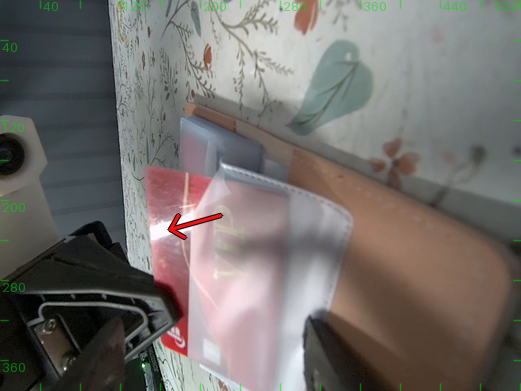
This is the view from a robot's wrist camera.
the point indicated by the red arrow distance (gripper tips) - 3.8 cm
